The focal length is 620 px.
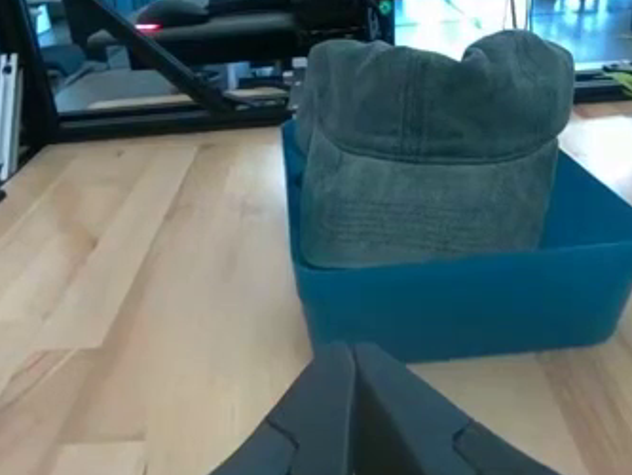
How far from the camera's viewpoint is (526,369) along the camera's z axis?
1.050 feet

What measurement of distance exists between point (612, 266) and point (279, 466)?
284mm

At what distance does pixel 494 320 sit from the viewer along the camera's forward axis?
31.6cm

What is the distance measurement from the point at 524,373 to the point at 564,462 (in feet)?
0.194

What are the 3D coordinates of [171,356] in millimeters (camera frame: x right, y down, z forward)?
(-83, 68, 351)

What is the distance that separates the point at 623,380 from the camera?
308 millimetres

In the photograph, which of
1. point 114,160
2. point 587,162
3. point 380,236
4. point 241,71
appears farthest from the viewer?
point 241,71

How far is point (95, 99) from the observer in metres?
0.810

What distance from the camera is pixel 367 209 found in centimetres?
35.8

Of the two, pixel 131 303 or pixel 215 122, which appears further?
pixel 215 122

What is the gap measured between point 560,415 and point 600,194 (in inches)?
5.16

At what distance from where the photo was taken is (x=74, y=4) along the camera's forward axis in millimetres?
682

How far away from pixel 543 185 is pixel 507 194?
0.030 m

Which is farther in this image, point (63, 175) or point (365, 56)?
point (63, 175)

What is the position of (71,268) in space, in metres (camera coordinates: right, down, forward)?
(-0.182, 0.024, 0.455)

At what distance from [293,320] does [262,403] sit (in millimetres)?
74

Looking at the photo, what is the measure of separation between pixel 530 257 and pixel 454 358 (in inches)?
2.75

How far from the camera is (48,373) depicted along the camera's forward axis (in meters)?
0.345

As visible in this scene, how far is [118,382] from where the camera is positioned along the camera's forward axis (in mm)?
334

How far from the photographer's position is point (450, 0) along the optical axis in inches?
42.36

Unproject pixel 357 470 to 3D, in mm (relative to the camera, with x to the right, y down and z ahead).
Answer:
(6, 34, 90)

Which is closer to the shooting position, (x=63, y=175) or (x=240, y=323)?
(x=240, y=323)

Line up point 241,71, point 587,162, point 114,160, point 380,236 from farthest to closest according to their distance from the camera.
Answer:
point 241,71
point 114,160
point 587,162
point 380,236
